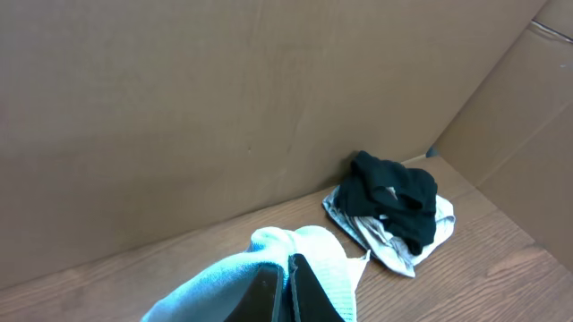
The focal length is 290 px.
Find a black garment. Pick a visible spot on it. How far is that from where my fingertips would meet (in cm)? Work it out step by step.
Where the fingertips would meet: pixel (284, 264), depth ~ 9.5 cm
Black garment: pixel (364, 199), depth ~ 66.1 cm
Forward = object depth - fingertip depth = 66.1 - 9.5 = 56.6 cm
Right of the fingertips ~ 17.6 cm
Down from the fingertips ~ 5.3 cm
Total distance = sqrt(forward**2 + right**2 + down**2) = sqrt(56.6**2 + 17.6**2 + 5.3**2) = 59.5 cm
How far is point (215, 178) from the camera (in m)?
0.555
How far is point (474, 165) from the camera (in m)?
0.942
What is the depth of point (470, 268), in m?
0.730
